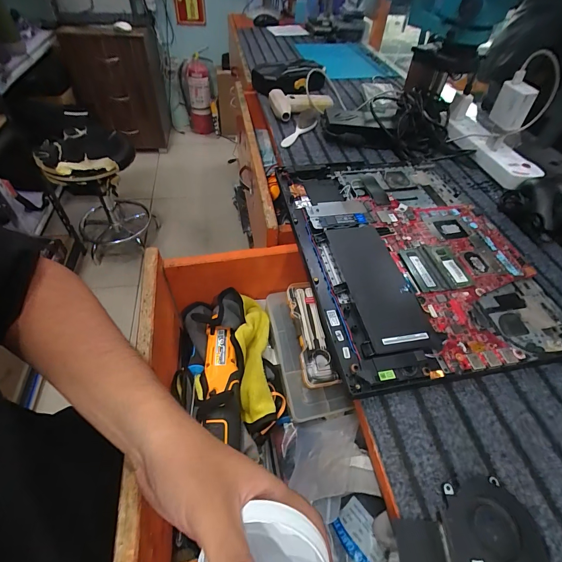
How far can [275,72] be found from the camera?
0.788 m

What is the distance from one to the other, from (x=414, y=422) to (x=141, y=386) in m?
0.243

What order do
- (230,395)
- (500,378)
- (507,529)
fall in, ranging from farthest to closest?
(230,395) > (500,378) > (507,529)

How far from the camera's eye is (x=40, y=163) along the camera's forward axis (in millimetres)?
1080

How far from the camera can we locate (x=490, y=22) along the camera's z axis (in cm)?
53.5

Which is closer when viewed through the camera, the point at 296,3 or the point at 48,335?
the point at 48,335

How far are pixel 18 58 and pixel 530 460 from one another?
6.799ft

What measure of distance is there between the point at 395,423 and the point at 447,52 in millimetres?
675

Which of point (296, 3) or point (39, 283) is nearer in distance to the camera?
point (39, 283)

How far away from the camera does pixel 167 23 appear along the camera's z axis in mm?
1986

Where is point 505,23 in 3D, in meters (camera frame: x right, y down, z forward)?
(0.588, -0.676, 0.821)

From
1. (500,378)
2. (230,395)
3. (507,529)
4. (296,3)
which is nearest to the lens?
(507,529)

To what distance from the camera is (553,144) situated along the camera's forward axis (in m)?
0.590

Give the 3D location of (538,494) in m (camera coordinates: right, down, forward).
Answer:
(0.214, 0.177, 0.269)

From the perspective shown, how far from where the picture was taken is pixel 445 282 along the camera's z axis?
387mm

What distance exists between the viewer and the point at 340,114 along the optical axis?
25.81 inches

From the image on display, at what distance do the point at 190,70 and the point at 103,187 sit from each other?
122.8 centimetres

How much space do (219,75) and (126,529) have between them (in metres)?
2.430

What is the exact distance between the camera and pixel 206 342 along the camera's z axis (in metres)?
0.483

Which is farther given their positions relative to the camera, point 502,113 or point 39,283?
point 502,113

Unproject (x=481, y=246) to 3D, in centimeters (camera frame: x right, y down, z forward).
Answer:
(27.5, -4.7, 43.6)

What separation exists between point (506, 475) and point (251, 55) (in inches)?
54.55

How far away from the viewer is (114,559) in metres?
0.236
